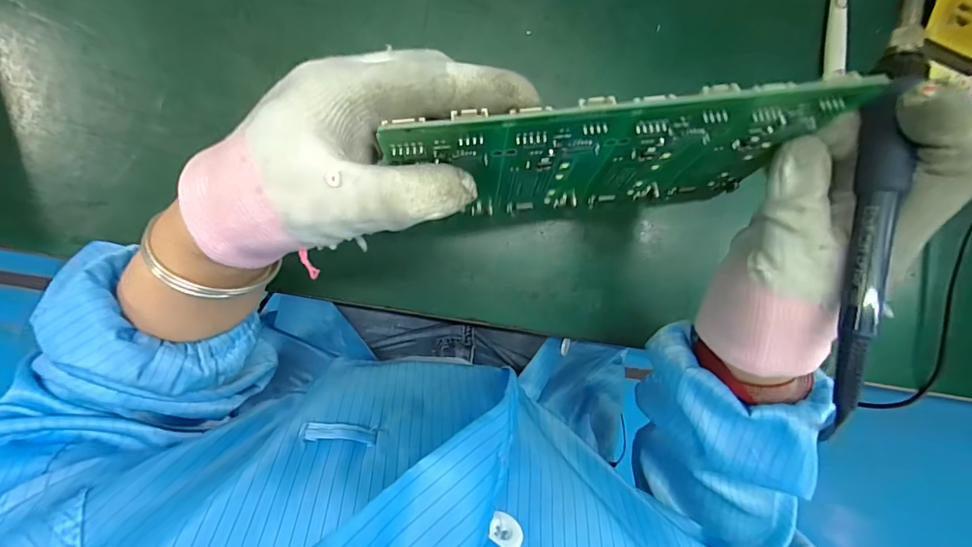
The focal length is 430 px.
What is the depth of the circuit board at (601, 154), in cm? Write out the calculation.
Opposite edges: (378, 141), (887, 87)
Physical size ≈ 23.2 cm
Size in the image = √((887 − 378)² + (141 − 87)²) = 512 px
Depth = focal length × physical size ÷ size in the image = 430 × 23.2 ÷ 512 = 19.5 cm
